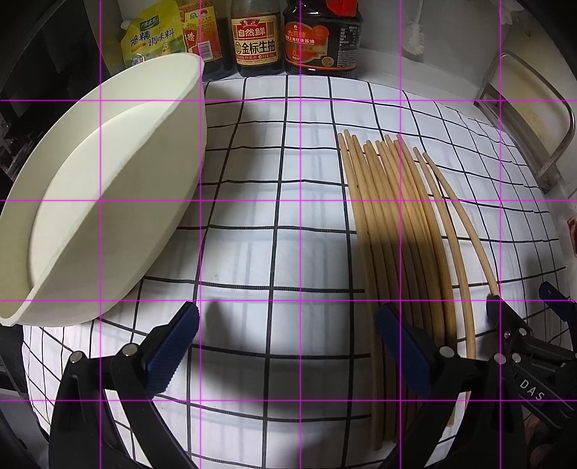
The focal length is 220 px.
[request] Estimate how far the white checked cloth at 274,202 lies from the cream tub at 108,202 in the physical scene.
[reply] My estimate is 4.2 inches.
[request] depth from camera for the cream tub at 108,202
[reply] Approximately 2.5 inches.
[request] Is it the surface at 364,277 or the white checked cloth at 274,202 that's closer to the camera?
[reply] The surface at 364,277 sits closer.
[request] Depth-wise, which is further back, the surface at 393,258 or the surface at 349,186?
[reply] The surface at 349,186, it's more distant.
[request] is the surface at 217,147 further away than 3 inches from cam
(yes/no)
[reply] yes
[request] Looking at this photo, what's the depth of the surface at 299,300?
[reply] I'd estimate 4.9 inches.
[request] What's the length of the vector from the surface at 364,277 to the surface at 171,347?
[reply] The distance is about 4.4 inches.
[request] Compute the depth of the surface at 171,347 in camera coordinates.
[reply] Approximately 3.0 inches.
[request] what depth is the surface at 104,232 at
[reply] It's about 2.7 inches away.
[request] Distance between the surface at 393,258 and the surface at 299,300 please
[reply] Straight line: 2.6 inches.
